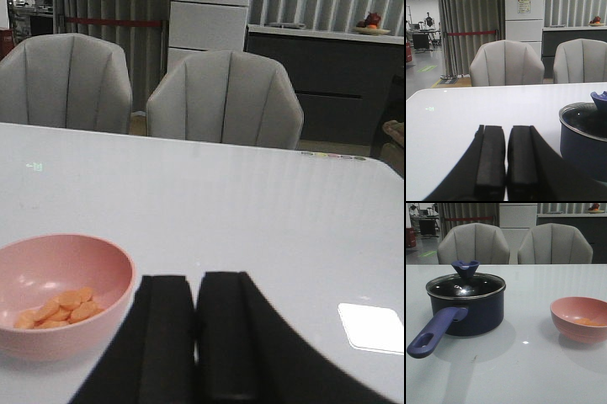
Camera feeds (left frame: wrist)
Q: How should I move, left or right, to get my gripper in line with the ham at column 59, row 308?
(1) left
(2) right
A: 1
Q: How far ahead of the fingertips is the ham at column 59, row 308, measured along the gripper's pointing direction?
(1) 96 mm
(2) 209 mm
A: 2
